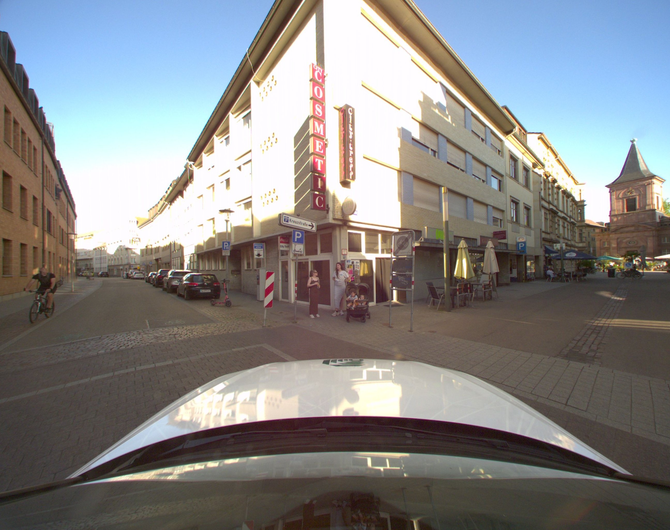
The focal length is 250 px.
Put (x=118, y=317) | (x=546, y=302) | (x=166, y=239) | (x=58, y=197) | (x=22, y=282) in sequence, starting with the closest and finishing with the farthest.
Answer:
(x=118, y=317), (x=546, y=302), (x=22, y=282), (x=58, y=197), (x=166, y=239)

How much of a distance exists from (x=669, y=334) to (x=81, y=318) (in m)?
16.6

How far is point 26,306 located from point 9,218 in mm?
5934

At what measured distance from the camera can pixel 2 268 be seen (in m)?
13.6

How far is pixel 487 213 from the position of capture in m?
17.6

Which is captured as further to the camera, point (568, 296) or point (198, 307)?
point (568, 296)

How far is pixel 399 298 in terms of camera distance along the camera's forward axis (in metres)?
11.3

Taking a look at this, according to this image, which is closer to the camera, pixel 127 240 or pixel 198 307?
pixel 198 307

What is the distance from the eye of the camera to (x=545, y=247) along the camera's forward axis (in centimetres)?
2782

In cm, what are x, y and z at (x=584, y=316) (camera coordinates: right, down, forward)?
(760, 164, 779)

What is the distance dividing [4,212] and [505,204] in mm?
32008

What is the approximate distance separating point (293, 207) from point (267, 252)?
11.5 feet

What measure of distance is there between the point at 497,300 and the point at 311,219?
9371mm

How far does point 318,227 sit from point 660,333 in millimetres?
9387

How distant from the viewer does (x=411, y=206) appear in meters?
11.4

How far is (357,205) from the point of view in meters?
9.22

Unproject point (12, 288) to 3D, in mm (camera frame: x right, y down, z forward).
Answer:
(-19260, 1434, 14741)

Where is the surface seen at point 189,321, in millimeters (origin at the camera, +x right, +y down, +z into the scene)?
(-4565, 1738, 7608)

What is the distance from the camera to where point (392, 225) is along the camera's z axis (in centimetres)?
1052

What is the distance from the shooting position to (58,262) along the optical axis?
28022 millimetres

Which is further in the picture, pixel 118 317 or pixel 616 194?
pixel 616 194

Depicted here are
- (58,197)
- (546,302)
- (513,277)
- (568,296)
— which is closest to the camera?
(546,302)

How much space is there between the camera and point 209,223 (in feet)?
71.6
